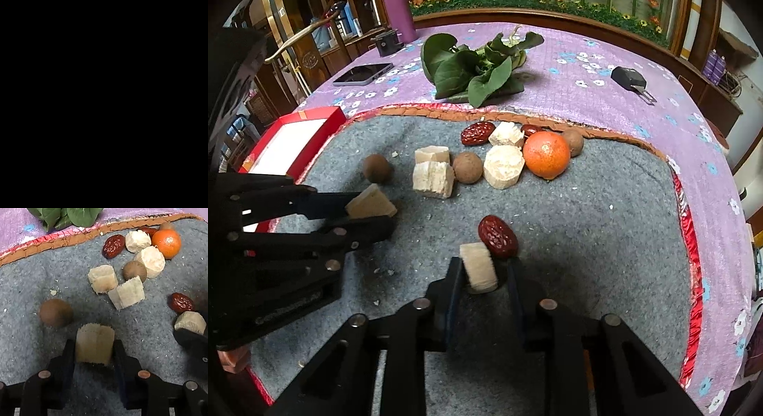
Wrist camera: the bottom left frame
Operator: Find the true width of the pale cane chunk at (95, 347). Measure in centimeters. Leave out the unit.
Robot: 2.6
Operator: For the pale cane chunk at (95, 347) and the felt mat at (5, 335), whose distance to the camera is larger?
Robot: felt mat
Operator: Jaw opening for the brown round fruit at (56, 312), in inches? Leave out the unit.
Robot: 1.1
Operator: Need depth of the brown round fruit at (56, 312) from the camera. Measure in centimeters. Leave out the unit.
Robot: 12.1
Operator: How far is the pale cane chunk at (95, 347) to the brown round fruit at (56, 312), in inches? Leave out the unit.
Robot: 1.6
